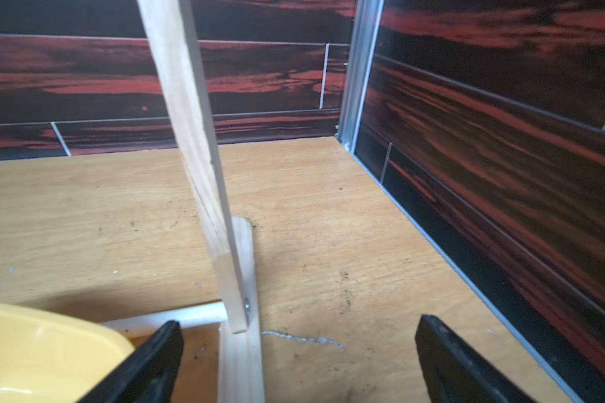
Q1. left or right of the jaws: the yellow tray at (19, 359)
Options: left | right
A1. left

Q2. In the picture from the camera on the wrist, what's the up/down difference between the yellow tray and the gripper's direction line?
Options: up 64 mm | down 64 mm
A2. down 64 mm

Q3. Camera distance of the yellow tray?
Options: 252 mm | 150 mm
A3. 150 mm

